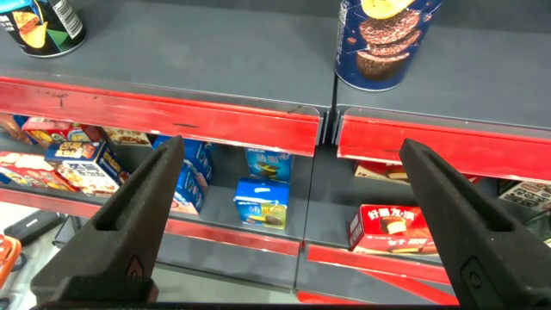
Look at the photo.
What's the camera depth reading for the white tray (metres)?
no white tray in view

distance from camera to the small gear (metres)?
small gear not visible

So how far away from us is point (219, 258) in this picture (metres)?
0.913 meters

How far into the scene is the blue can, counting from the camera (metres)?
0.216 meters

